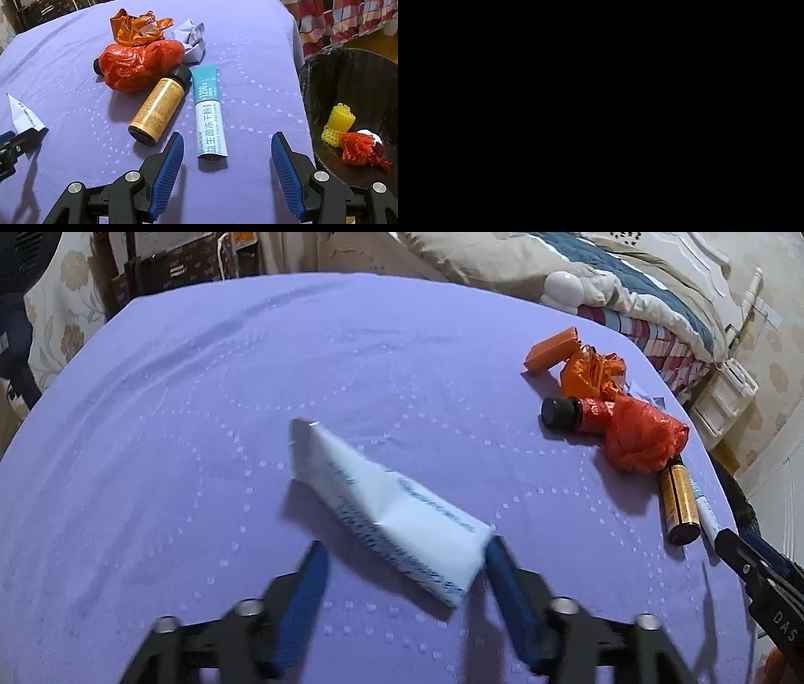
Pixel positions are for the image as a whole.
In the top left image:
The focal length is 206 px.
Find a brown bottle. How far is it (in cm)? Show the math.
Position in the image: (159, 109)
Endpoints: (148, 95), (175, 112)
Span in the image = √((175 - 148)² + (112 - 95)²) = 32 px
True span ≈ 2.4 cm
Depth = focal length · true span / span in the image = 206 · 2.4 / 32 = 15.4 cm
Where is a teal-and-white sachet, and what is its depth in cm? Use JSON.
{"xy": [211, 111], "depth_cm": 14.5}
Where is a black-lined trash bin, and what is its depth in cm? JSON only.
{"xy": [373, 84], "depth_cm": 31.8}
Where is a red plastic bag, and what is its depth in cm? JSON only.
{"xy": [141, 64], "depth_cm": 15.5}
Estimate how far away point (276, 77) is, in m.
0.176
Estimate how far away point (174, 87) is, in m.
0.155
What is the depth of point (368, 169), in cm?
26.2
